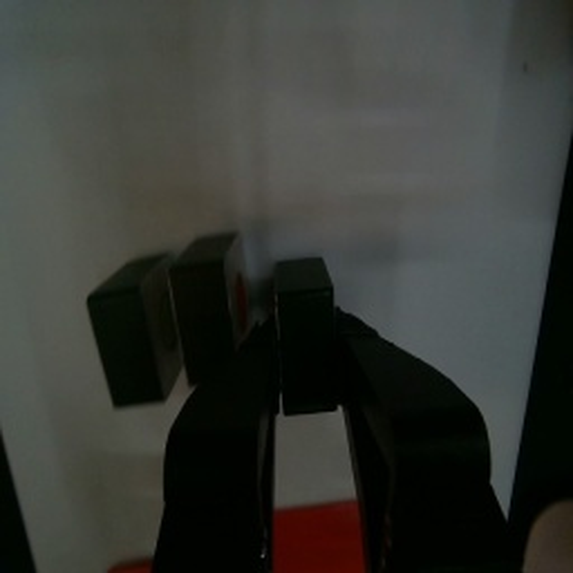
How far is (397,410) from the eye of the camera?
7.6cm

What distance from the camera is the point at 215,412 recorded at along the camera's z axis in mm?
79

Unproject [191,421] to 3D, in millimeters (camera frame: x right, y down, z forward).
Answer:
(-21, 22, 76)

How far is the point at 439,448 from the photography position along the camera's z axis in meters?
0.070

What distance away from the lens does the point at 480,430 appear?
0.072 meters

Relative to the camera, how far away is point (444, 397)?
0.079 metres

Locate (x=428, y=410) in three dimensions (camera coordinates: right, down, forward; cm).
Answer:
(3.0, 2.0, 7.5)

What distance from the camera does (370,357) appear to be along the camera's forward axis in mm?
100

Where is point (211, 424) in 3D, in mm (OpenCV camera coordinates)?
(-17, 22, 75)

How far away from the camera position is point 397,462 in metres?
0.072

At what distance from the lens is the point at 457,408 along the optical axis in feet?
0.245

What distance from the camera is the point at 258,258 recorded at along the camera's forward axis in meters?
0.165
